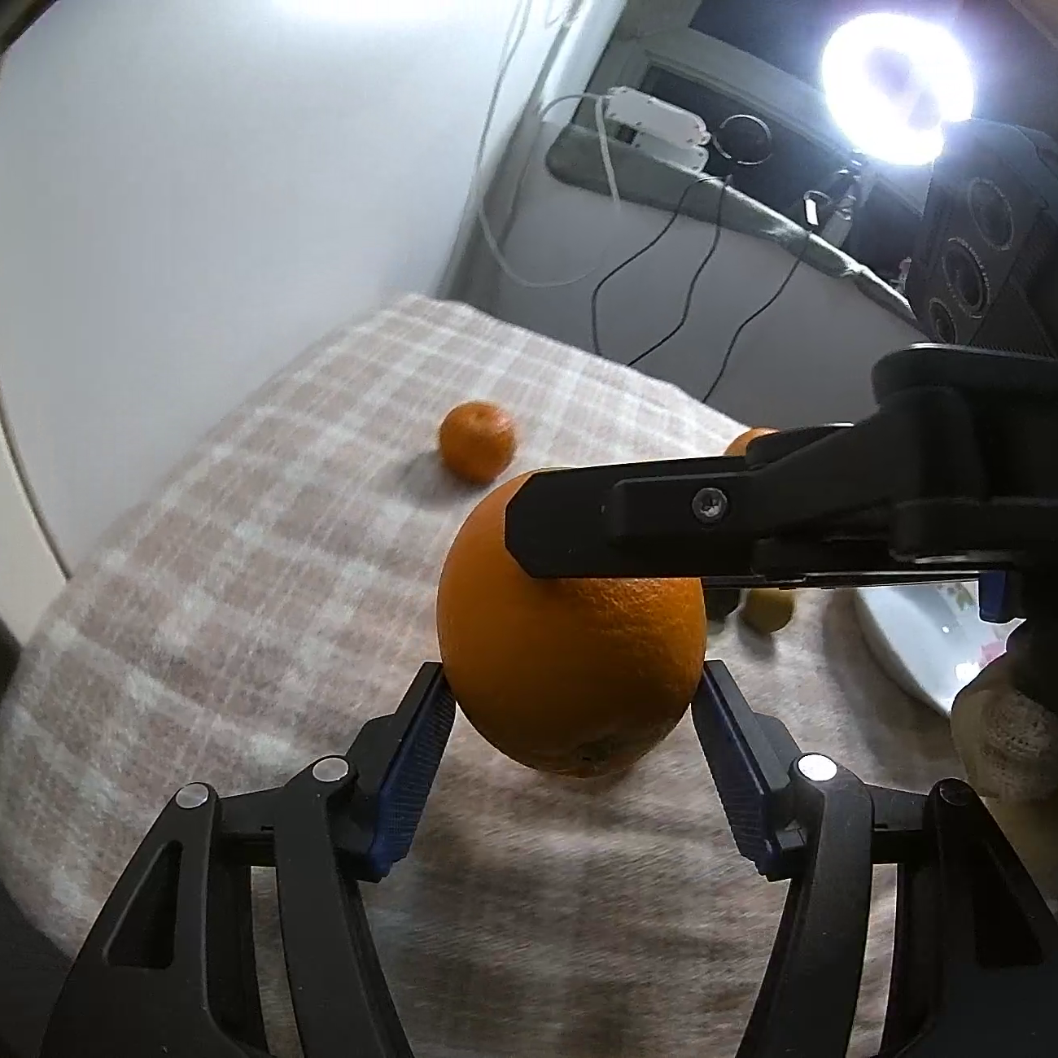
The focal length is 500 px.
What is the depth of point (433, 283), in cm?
50.0
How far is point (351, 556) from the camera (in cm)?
18.4
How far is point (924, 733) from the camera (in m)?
0.223
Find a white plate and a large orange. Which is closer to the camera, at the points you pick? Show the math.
White plate: pixel (929, 637), depth ≈ 29.1 cm
Large orange: pixel (572, 674), depth ≈ 9.1 cm
Compare the depths: 9.1 < 29.1
Closer: large orange
